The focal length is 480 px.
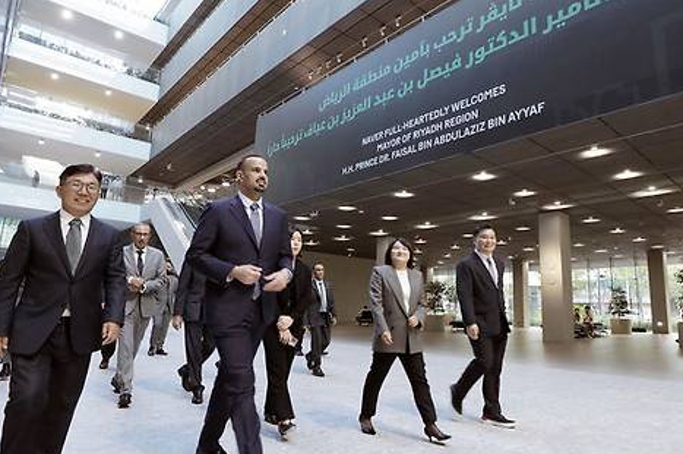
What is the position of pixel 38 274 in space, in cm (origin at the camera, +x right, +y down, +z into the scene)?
(-139, 22, 242)

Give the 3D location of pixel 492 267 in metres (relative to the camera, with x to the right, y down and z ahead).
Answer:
(1.31, 0.35, 4.03)

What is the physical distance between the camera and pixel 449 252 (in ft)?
76.1

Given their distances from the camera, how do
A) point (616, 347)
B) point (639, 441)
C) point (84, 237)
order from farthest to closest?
point (616, 347) > point (639, 441) > point (84, 237)

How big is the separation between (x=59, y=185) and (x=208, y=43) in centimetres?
1916

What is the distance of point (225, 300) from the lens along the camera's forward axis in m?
2.55

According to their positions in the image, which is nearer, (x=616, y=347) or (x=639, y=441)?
(x=639, y=441)

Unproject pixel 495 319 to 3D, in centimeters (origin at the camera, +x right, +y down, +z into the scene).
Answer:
(128, 77, 385)

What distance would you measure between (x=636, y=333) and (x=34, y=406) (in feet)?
82.1

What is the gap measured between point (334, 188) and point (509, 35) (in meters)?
4.67

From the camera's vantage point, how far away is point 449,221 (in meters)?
15.1

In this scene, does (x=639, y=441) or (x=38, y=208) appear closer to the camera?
(x=639, y=441)

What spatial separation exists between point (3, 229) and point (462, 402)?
96.7 feet

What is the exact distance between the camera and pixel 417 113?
27.7 ft

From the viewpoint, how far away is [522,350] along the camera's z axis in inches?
423

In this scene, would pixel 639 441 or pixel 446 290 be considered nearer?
pixel 639 441

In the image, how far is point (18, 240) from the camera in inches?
94.8

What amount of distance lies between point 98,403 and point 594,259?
25.8m

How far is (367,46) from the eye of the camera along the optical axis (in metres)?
13.6

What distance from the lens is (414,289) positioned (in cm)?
377

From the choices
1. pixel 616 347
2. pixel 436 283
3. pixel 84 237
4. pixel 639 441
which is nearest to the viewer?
pixel 84 237

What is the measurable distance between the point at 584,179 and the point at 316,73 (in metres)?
8.74

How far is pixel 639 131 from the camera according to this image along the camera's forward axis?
6.80 m
